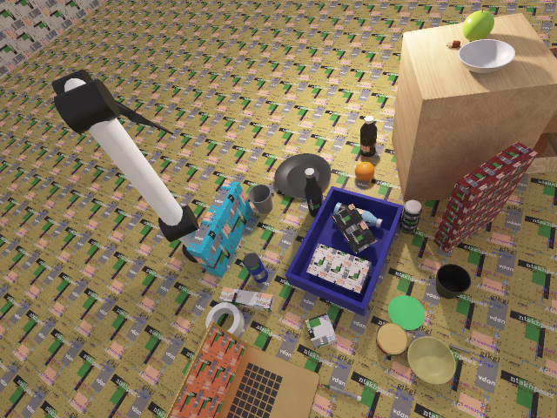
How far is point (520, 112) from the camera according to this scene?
32.01 inches

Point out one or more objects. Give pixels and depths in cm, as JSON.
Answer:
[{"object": "coaster", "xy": [406, 312], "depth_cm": 94.4}, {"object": "plate", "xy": [295, 174], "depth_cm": 133.6}, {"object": "box", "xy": [247, 299], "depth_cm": 103.5}]

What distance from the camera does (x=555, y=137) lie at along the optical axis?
40.33 inches

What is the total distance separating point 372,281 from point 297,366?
0.33m

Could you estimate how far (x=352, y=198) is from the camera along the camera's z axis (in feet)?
3.78

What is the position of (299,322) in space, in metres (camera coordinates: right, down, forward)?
(0.067, 0.355, 0.995)

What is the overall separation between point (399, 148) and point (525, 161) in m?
0.43

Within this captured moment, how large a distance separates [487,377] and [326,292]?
456 millimetres

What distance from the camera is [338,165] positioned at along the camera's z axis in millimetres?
1320

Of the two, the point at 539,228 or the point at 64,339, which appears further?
the point at 64,339

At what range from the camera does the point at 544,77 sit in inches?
29.96

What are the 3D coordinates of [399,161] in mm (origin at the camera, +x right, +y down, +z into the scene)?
(450, -176, 1178)

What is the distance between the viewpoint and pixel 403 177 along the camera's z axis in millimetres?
1129

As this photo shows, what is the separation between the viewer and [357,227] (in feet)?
3.41

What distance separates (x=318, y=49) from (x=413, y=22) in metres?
0.55

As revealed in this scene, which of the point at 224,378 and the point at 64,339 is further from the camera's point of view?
the point at 64,339

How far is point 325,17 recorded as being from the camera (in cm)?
203.0
